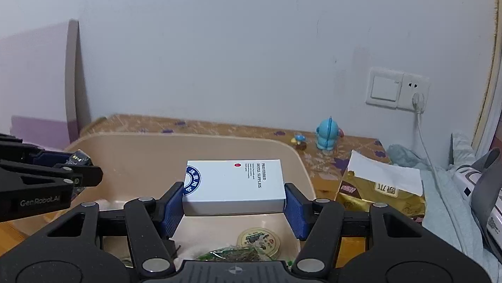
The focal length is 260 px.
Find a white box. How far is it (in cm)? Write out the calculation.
Location: (219, 188)
Opposite edges: (183, 188), (283, 187)
Size in the image = sqrt((283 - 183)^2 + (188 - 187)^2) = 100 px
Actual size ≈ 5.2 cm
Depth = focal length * actual size / size in the image = 260 * 5.2 / 100 = 13.5 cm
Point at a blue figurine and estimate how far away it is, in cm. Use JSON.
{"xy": [328, 132], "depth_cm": 52.3}
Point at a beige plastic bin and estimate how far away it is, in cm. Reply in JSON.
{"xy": [138, 164], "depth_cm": 35.1}
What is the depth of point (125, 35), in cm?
61.3
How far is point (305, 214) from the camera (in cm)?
10.0
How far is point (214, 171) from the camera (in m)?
0.141
